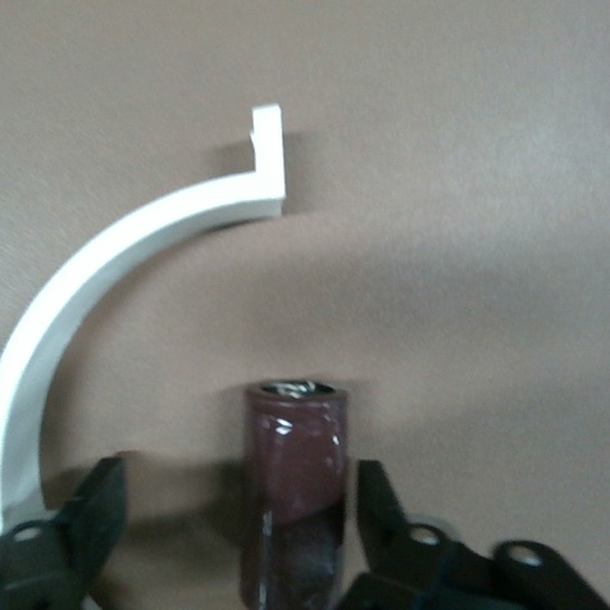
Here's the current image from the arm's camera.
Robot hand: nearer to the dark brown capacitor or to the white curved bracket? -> the dark brown capacitor
